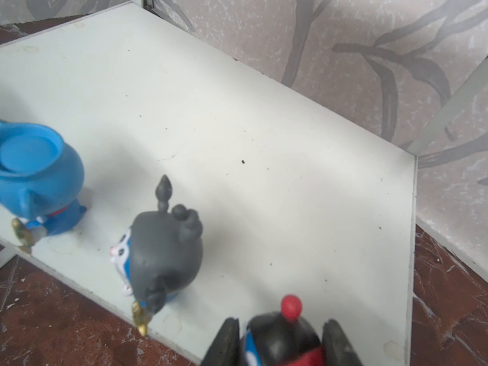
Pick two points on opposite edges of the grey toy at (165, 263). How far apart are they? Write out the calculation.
True span ~ 2.7 cm
Edge pixels: (124, 233), (191, 281)
Span in pixels = sqrt((191 - 124)**2 + (281 - 233)**2) = 82 px
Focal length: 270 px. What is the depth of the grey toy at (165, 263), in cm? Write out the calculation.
Depth = focal length * true span / span in pixels = 270 * 2.7 / 82 = 8.9 cm
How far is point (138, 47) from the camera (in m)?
0.213
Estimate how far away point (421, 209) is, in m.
0.449
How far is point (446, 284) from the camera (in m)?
0.367
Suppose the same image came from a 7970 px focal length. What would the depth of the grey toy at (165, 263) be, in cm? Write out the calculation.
Depth = focal length * true span / span in pixels = 7970 * 2.7 / 82 = 262.4 cm
